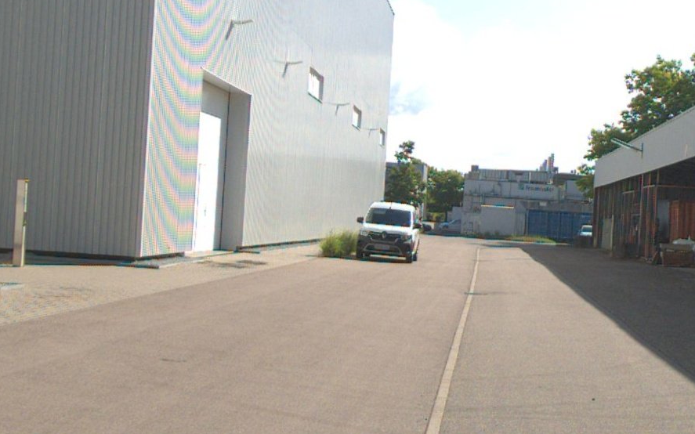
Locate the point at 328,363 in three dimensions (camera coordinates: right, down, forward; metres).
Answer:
(-0.18, 1.41, 12.83)

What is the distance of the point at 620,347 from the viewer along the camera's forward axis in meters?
15.8

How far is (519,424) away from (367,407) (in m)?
1.29

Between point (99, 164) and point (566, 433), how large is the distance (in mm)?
18861

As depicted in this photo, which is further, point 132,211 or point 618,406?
point 132,211

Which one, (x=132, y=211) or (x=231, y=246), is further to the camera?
(x=231, y=246)

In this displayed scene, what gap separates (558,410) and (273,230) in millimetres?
32569

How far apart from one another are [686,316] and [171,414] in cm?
1423

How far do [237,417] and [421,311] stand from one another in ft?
37.8

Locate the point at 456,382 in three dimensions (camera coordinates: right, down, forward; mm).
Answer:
(1065, 1544, 12303)

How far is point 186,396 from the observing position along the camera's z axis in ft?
33.1

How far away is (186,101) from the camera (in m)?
29.5

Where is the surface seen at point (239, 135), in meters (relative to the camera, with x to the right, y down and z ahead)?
(-3.14, -2.26, 37.49)

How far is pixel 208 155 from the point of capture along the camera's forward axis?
35.2 meters

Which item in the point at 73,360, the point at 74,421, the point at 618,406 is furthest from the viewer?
the point at 73,360

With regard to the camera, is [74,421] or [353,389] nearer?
[74,421]

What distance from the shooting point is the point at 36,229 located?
26.8 metres

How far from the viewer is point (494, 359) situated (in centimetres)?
1424

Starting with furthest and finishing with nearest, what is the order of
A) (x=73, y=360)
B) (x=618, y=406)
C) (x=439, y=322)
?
(x=439, y=322), (x=73, y=360), (x=618, y=406)

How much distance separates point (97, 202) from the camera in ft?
87.6

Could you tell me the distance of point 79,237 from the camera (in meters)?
26.7

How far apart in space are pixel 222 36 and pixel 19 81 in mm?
7402

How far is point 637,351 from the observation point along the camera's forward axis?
50.0ft
